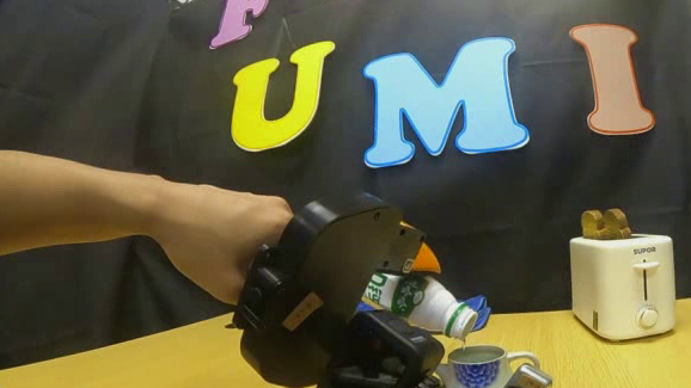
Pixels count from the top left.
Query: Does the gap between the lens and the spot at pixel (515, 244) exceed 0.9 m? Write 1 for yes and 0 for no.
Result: 0
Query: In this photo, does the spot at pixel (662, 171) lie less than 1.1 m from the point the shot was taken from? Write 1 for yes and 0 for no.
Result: 1
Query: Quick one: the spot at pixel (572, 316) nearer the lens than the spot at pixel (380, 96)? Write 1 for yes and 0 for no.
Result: 1
